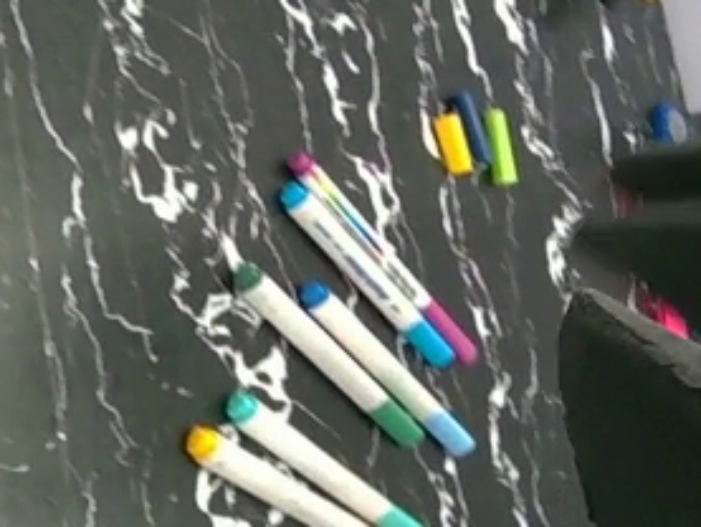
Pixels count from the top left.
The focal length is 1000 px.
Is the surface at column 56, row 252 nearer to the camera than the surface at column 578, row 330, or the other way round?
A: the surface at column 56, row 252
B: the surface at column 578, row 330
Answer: B: the surface at column 578, row 330
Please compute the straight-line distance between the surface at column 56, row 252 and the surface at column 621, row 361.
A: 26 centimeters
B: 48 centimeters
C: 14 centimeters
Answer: A: 26 centimeters
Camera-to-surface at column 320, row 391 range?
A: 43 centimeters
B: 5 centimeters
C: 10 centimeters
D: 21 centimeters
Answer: A: 43 centimeters
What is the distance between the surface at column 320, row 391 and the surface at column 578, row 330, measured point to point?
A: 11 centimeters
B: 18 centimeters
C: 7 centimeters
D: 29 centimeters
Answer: D: 29 centimeters
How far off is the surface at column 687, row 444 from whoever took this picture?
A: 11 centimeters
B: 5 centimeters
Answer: A: 11 centimeters
